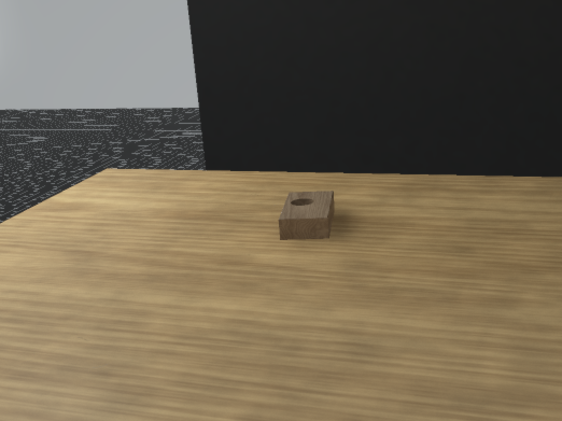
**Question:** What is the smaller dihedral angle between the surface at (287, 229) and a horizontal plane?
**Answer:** 90°.

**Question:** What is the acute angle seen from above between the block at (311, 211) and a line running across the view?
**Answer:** 83°.

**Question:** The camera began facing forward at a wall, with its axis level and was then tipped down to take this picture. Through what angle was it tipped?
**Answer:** 18°.

